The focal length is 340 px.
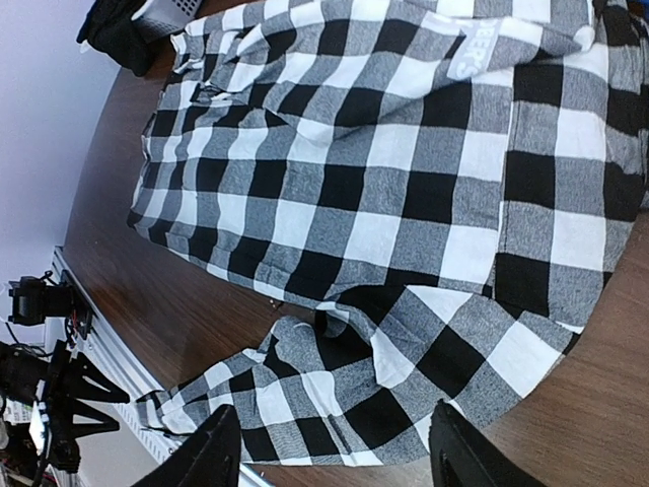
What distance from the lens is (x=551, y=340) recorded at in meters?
0.184

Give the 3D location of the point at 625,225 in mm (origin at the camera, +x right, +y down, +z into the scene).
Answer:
(188, -10, 162)

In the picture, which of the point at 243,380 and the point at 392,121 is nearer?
the point at 392,121

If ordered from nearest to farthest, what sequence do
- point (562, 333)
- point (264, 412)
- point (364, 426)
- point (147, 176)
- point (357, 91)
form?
point (562, 333), point (364, 426), point (357, 91), point (264, 412), point (147, 176)

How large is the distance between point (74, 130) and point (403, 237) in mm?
758

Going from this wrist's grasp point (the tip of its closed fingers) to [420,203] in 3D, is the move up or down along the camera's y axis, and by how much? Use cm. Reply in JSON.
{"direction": "up", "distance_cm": 8.3}

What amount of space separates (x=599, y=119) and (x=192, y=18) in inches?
23.20

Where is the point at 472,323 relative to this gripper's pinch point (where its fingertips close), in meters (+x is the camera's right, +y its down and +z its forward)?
(0.096, 0.001, 0.125)

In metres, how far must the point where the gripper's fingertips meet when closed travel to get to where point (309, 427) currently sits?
0.207

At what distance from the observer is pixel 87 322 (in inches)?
20.07

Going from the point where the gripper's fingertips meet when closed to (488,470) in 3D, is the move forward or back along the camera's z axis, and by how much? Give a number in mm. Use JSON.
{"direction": "back", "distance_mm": 37}

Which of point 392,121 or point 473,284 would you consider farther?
point 392,121

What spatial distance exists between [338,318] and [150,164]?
1.218 feet

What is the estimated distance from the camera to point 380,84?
0.252 meters

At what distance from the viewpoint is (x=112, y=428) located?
0.304 meters

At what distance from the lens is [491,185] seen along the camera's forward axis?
22.8 centimetres

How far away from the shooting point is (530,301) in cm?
19.5

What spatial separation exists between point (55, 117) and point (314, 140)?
0.672 metres

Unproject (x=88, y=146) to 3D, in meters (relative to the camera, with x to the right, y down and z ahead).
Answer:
(-0.555, -0.218, 0.638)

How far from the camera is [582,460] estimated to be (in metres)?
0.170

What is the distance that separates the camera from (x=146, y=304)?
423mm

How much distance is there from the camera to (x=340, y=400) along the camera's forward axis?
0.778ft

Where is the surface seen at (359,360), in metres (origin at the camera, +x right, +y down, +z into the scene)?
(0.021, 0.085, 0.235)

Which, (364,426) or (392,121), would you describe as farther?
(392,121)

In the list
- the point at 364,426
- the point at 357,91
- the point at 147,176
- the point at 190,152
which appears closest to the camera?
the point at 364,426

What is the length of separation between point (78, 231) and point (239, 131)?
19.62 inches

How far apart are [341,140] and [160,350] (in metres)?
0.343
